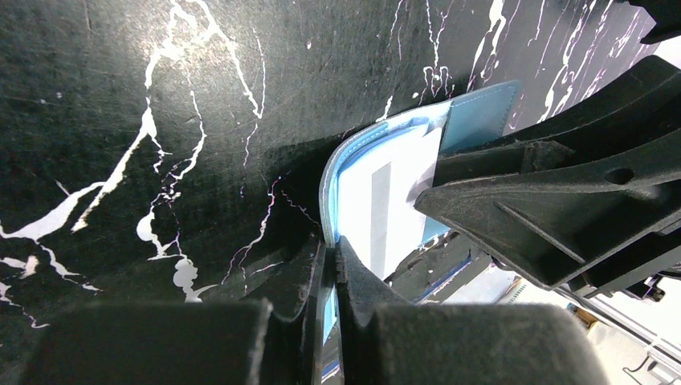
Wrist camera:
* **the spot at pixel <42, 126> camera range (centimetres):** 7.3
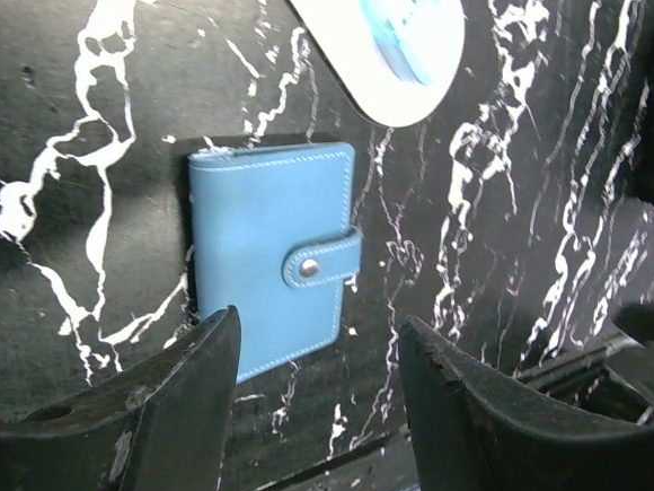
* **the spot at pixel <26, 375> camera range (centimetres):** 18.4
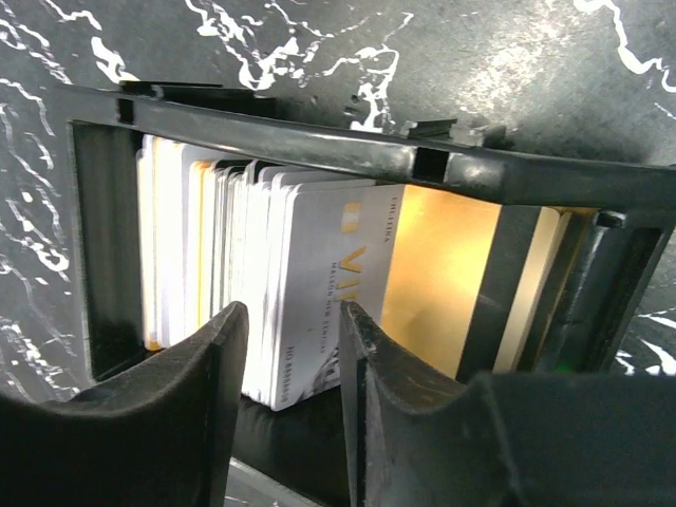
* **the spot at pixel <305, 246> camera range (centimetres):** 14.4
